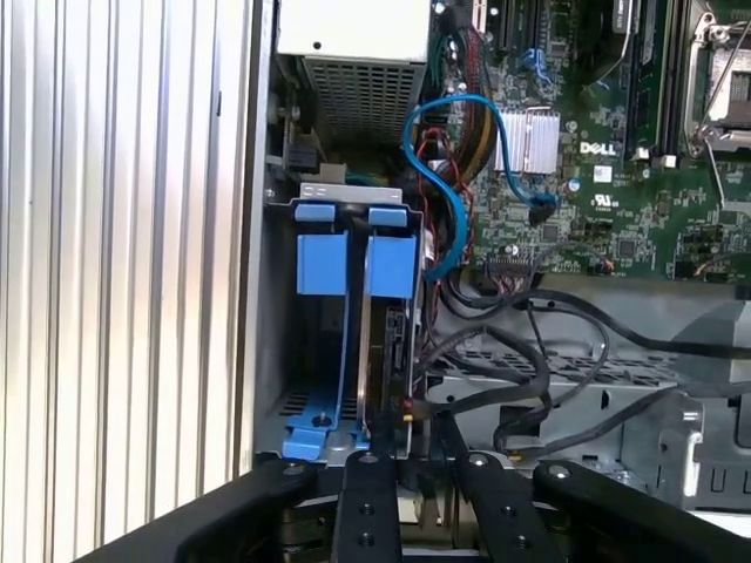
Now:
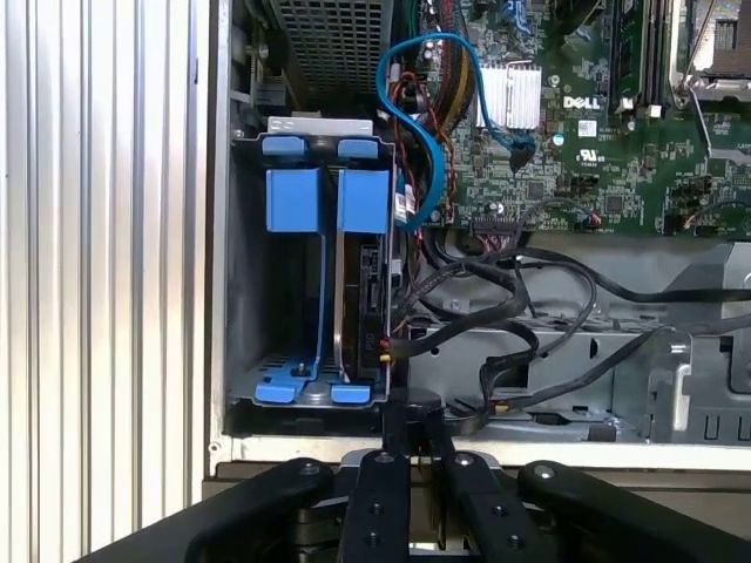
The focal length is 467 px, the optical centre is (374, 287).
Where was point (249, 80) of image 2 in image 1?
[282, 142]
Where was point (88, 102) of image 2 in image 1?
[112, 133]
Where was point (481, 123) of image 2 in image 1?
[499, 168]
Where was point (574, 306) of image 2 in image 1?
[583, 346]
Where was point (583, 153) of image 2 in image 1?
[598, 197]
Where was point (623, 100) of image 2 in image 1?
[639, 149]
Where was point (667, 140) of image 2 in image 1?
[680, 187]
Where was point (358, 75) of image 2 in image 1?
[382, 125]
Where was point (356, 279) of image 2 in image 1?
[381, 340]
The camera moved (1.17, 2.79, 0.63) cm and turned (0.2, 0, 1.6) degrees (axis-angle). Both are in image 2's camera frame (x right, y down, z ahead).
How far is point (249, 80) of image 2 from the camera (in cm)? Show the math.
Same point in image 1: (282, 142)
Lens distortion: small
Without the rotation = (282, 142) rotated by (-0.2, 0, -1.6) degrees = (278, 146)
Disparity in y = 146 − 80 = 66 px
Pixels from centre = 146 − 287 = -141 px
Depth = (focal length × move down − pixels from centre × move ahead) / disparity = (467 × 2.79 − (-141) × 0.63) / 66 = (1302.93 − (-88.83)) / 66 = 1391.76 / 66 = 21.1 cm
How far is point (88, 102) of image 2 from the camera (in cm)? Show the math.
Same point in image 1: (112, 133)
Lens distortion: small
Without the rotation = (112, 133) rotated by (-0.2, 0, -1.6) degrees = (108, 142)
Disparity in y = 142 − 102 = 40 px
Pixels from centre = 142 − 287 = -145 px
Depth = (focal length × move down − pixels from centre × move ahead) / disparity = (467 × 2.79 − (-145) × 0.63) / 40 = (1302.93 − (-91.35)) / 40 = 1394.28 / 40 = 34.9 cm
